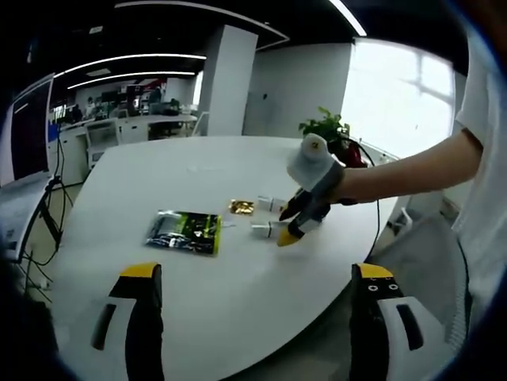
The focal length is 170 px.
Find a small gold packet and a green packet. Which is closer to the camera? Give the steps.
Small gold packet: at (238, 206), depth: about 43.8 cm
Green packet: at (182, 230), depth: about 32.1 cm
Comparison: 32.1 < 43.8
Answer: green packet
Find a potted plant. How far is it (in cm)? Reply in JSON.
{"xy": [335, 132], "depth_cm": 94.3}
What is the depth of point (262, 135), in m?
3.554
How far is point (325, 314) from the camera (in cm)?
20.2
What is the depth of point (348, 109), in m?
2.092
